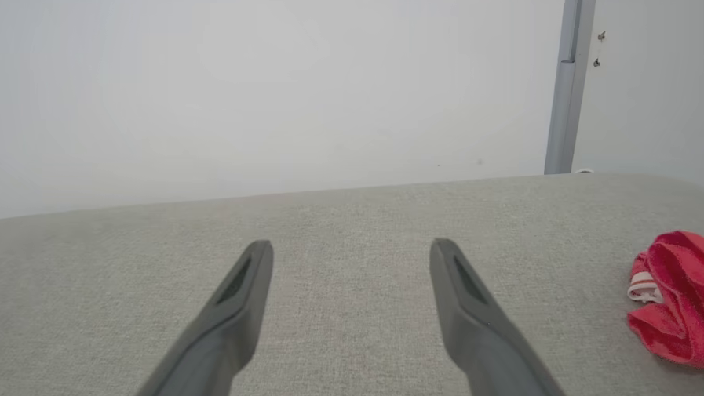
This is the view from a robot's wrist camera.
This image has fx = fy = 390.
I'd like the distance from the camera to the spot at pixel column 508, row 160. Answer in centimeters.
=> 63.3 cm
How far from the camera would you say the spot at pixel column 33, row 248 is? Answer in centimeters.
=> 43.7 cm
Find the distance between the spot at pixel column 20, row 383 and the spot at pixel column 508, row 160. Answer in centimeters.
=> 64.3 cm
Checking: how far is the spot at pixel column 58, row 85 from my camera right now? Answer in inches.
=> 23.5 in
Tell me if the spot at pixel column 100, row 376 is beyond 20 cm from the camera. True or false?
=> true
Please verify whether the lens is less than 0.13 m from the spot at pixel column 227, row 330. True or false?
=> true
